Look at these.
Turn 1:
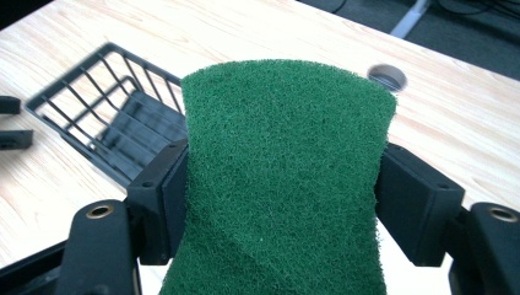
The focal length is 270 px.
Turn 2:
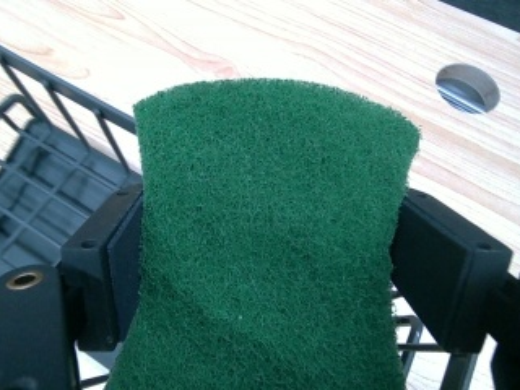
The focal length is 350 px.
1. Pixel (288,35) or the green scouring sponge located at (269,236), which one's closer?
The green scouring sponge located at (269,236)
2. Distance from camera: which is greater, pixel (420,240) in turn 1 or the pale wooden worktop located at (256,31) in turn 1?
The pale wooden worktop located at (256,31) in turn 1
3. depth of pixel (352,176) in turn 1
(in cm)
Approx. 8.2 centimeters
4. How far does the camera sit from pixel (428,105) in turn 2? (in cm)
Approx. 27.9 centimeters
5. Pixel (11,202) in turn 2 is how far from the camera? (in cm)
Approx. 18.8 centimeters
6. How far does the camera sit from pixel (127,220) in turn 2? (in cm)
Approx. 7.8 centimeters
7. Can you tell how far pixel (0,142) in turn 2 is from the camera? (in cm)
Approx. 23.4 centimeters
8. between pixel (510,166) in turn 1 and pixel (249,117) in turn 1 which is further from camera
Pixel (510,166) in turn 1
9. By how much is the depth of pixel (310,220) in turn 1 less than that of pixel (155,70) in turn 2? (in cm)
18.7 centimeters
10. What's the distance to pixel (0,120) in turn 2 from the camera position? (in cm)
Approx. 23.9 centimeters
